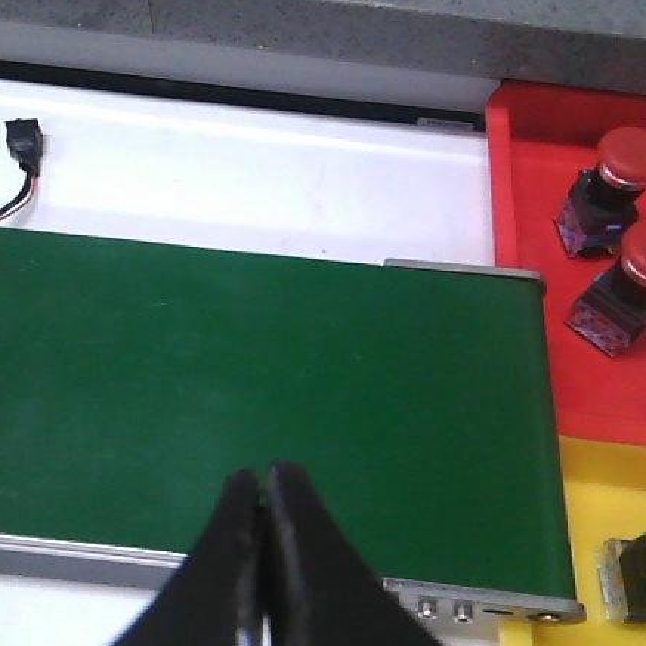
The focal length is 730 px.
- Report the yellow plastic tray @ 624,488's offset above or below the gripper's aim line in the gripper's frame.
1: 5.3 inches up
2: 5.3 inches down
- 2: 5.3 inches down
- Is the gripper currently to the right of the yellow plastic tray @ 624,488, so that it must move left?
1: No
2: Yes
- 1: No
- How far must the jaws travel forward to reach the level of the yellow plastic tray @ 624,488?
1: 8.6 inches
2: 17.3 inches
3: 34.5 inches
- 1: 8.6 inches
